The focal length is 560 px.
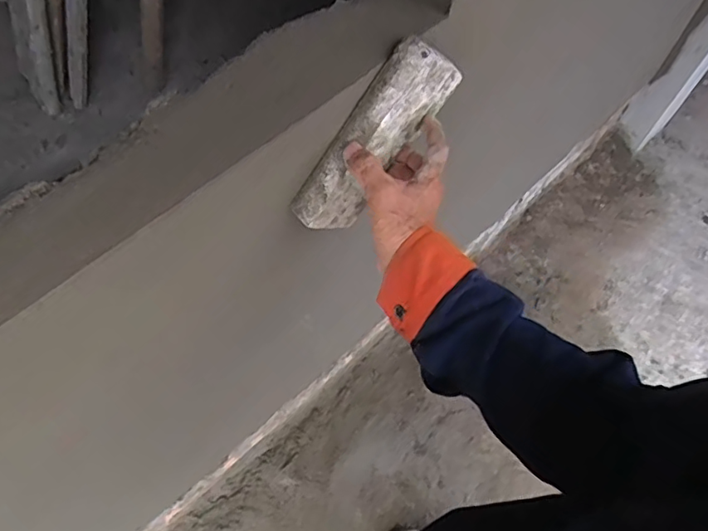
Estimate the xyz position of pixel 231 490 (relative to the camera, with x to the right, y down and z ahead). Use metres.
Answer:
(-0.276, 0.509, 1.276)

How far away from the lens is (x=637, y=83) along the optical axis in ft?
4.778

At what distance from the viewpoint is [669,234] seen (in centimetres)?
161.8

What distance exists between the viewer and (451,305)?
0.459 metres

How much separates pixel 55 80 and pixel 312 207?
1.502 metres

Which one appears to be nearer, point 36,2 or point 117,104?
point 36,2

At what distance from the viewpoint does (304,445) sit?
1336mm

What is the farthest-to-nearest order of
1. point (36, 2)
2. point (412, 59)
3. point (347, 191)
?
point (36, 2), point (347, 191), point (412, 59)

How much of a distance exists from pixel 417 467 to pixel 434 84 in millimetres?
1016

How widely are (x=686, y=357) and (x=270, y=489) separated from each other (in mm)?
1074

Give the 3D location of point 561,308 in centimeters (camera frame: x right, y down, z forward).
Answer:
(54.3, 11.2, 147.9)

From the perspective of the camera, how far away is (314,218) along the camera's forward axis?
21.54 inches

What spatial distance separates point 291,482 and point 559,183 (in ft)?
3.706

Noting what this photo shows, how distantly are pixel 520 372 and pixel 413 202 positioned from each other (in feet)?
0.556

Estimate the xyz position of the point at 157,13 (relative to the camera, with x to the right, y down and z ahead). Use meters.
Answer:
(-0.580, -0.743, 1.665)

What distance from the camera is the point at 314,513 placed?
1.273 meters

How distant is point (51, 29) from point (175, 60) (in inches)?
18.24

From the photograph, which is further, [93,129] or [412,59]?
[93,129]

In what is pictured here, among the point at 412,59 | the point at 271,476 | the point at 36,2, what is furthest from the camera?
the point at 36,2

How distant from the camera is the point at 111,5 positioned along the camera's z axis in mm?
1968

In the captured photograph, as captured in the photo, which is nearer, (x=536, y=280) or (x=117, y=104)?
(x=536, y=280)

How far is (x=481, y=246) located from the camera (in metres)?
1.475

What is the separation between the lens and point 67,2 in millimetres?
1516
